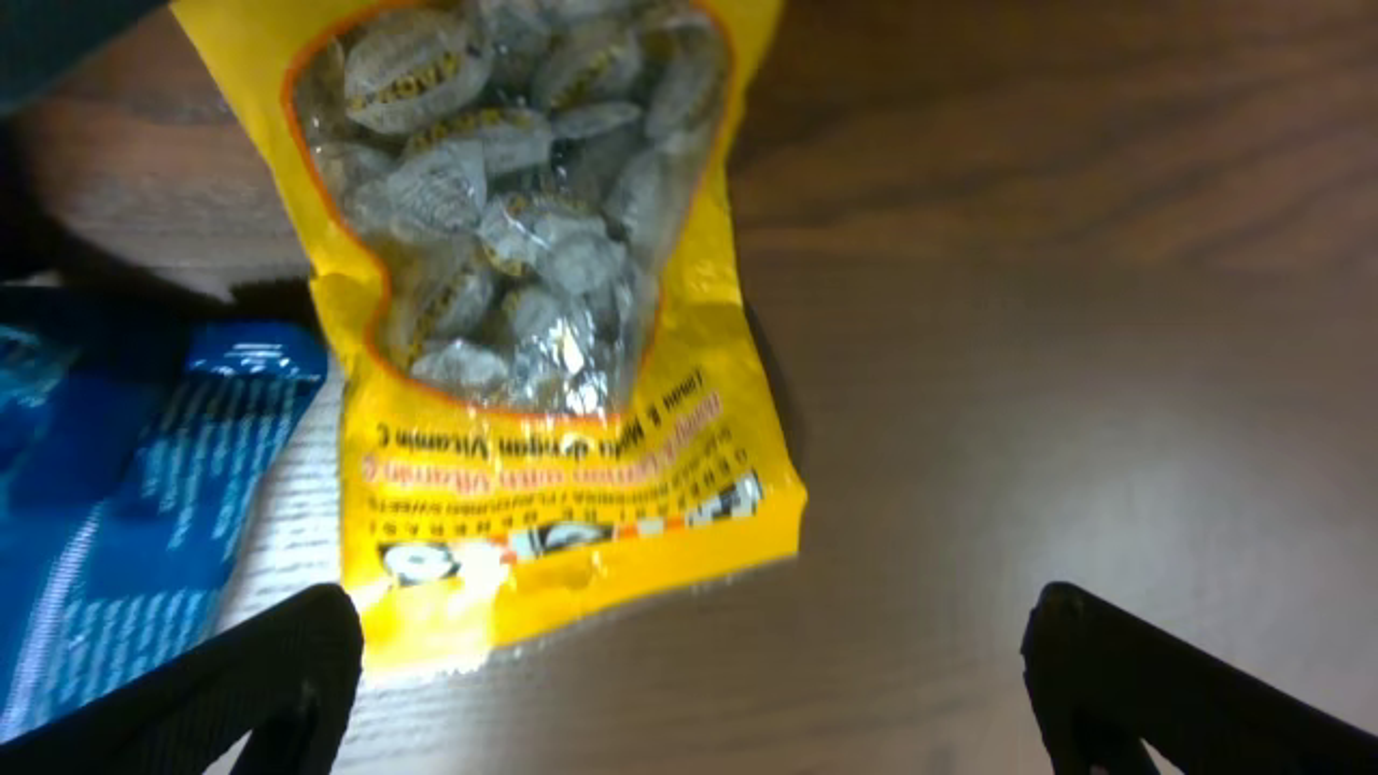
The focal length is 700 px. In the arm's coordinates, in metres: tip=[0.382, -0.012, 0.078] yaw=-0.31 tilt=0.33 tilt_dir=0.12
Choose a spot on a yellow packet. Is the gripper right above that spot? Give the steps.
Yellow packet: pixel (489, 136)
Going straight down, the gripper lands at: (600, 466)
Offset right in the picture: about -0.018 m
Offset up in the picture: about 0.068 m
Picture right, in the arm's axes = (cos(yaw), sin(yaw)) = (cos(-0.31), sin(-0.31)) = (0.952, -0.305)
Picture up, in the arm's axes = (-sin(yaw), cos(yaw)) = (0.305, 0.952)
Move = offset right * picture right + offset up * picture up = -0.018 * (0.952, -0.305) + 0.068 * (0.305, 0.952) = (0.004, 0.070) m
Target = tip + move = (0.382, -0.012) + (0.004, 0.070) = (0.386, 0.058) m
Distance to move = sqrt(0.004^2 + 0.070^2) = 0.070 m
Lined up (within 0.02 m)? 0.070 >= 0.02, so no
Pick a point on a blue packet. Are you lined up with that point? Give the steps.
Blue packet: pixel (156, 401)
Going straight down, the gripper lands at: (600, 466)
Offset right in the picture: about -0.082 m
Offset up in the picture: about 0.020 m
Picture right, in the arm's axes = (cos(yaw), sin(yaw)) = (cos(-0.31), sin(-0.31)) = (0.952, -0.305)
Picture up, in the arm's axes = (-sin(yaw), cos(yaw)) = (0.305, 0.952)
Move = offset right * picture right + offset up * picture up = -0.082 * (0.952, -0.305) + 0.020 * (0.305, 0.952) = (-0.072, 0.044) m
Target = tip + move = (0.382, -0.012) + (-0.072, 0.044) = (0.310, 0.032) m
Distance to move = sqrt((-0.072)^2 + 0.044^2) = 0.084 m
Lined up (within 0.02 m)? 0.084 >= 0.02, so no
